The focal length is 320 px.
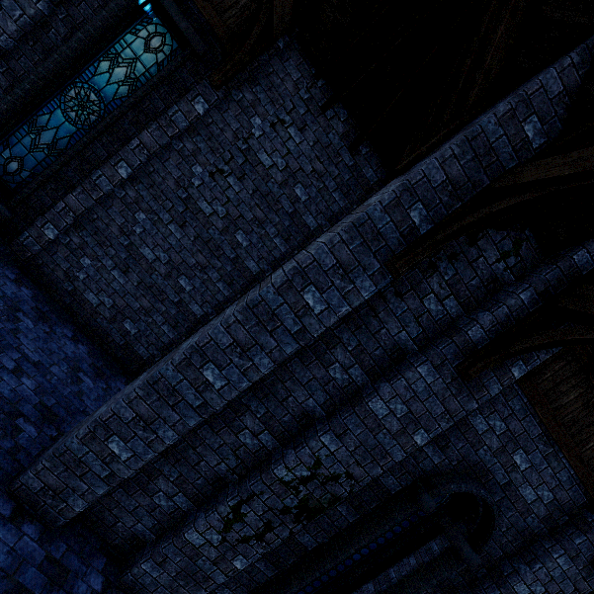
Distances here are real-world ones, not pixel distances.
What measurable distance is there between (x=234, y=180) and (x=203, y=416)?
4.60 metres

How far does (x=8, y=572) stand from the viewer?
338 centimetres

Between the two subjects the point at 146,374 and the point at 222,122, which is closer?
the point at 146,374

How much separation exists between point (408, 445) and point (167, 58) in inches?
317

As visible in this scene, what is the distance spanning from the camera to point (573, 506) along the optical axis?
4.95 m

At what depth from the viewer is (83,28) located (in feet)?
18.6

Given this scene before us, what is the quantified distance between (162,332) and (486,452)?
6282mm

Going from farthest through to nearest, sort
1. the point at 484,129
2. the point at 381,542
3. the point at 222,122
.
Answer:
the point at 222,122 → the point at 381,542 → the point at 484,129

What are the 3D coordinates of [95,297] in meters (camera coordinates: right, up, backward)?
(-4.29, -0.02, -6.61)

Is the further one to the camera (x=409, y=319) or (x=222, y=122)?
(x=222, y=122)

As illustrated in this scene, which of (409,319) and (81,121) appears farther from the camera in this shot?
(81,121)

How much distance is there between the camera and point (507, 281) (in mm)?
4102

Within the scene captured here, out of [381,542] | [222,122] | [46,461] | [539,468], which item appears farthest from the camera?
[222,122]

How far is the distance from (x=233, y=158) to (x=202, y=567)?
674 centimetres

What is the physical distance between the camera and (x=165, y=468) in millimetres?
4246

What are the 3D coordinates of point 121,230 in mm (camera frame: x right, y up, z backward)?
(-3613, 1361, -6381)

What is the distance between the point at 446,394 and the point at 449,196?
2408 millimetres

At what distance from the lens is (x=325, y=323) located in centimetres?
371

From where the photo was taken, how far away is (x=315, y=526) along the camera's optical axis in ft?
15.2

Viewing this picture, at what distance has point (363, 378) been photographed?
13.8 ft

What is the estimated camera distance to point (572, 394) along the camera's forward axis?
4519 mm

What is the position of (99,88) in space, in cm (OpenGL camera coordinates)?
(-397, 418, -620)

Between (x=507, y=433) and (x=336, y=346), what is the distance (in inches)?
112
